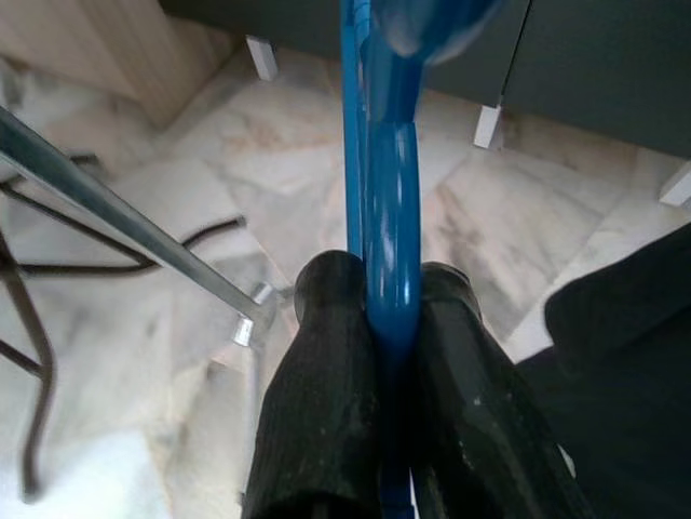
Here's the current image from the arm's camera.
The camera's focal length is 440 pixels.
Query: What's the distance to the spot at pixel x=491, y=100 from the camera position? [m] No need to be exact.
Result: About 0.78m.
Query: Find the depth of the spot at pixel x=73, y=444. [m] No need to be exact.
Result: About 0.80m.
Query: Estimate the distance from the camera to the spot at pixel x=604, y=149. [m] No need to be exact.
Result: About 0.98m.
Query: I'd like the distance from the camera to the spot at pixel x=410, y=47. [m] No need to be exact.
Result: About 0.07m.
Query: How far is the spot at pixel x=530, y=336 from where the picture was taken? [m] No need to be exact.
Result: About 0.82m.
